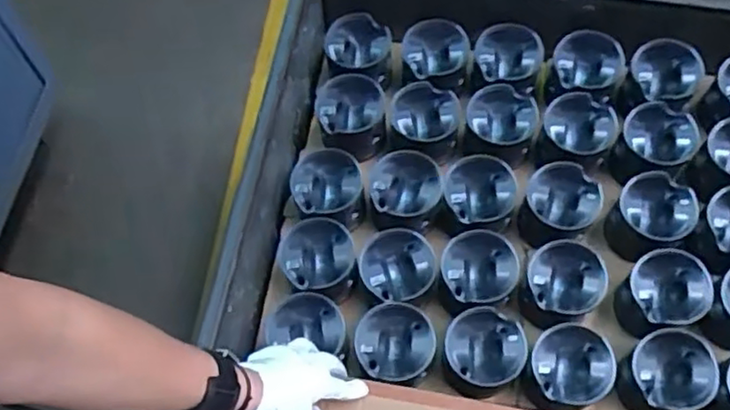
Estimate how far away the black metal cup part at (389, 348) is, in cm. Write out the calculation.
Endpoints: (352, 343), (436, 343)
Real size ≈ 9.7 cm
Apparent size = 436 − 352 = 84 px
Focal length ≈ 670 px
Depth = focal length × real size / apparent size = 670 × 9.7 / 84 = 77.4 cm
